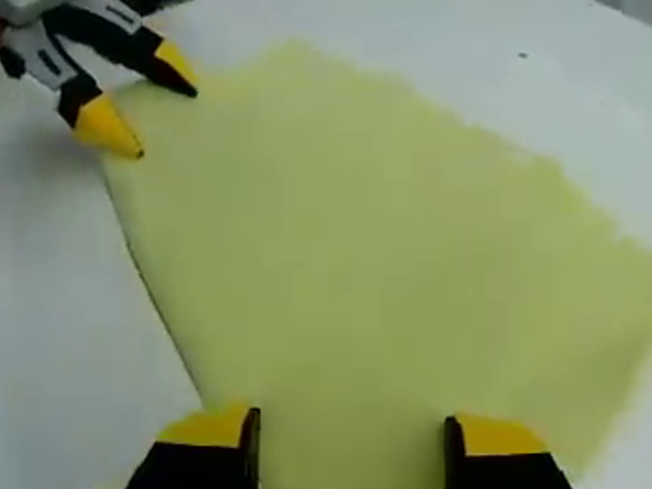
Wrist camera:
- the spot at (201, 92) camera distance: 28.1 centimetres
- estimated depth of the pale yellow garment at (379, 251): 17.0 centimetres
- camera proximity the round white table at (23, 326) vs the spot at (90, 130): the round white table at (23, 326)
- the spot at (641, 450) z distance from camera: 10.2 centimetres
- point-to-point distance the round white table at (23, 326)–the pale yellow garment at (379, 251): 18.0 centimetres
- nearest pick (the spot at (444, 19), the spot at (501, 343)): the spot at (501, 343)
